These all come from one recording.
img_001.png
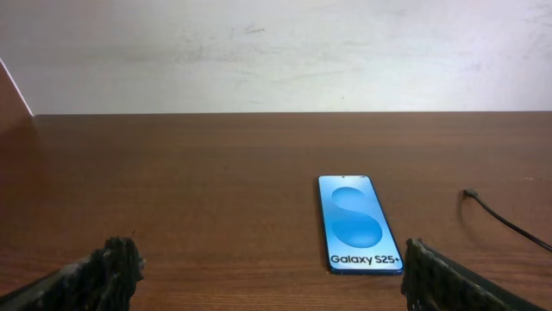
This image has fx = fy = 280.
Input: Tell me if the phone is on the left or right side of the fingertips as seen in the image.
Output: Right
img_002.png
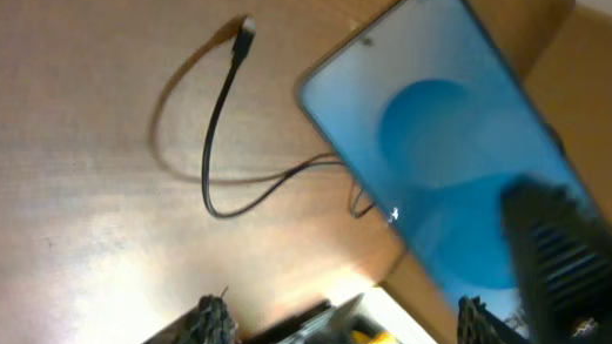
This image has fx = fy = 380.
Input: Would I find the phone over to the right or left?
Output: Right
